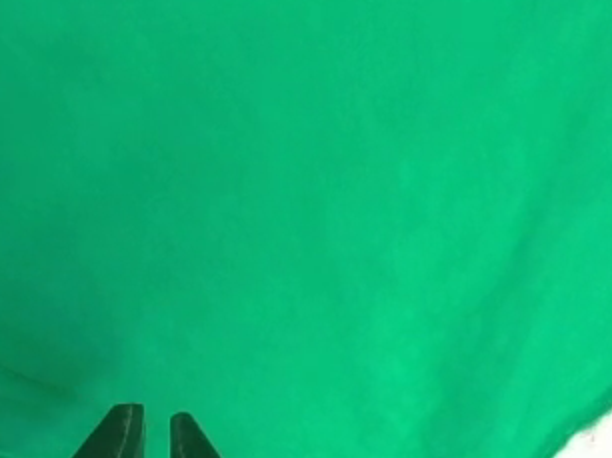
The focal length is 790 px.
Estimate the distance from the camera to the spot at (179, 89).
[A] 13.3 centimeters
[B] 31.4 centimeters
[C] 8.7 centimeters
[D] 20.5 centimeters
A
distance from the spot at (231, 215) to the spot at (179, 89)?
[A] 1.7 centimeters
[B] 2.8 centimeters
B
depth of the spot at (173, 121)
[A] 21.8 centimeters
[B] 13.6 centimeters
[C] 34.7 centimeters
B
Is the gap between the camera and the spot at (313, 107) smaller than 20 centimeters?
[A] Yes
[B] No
A
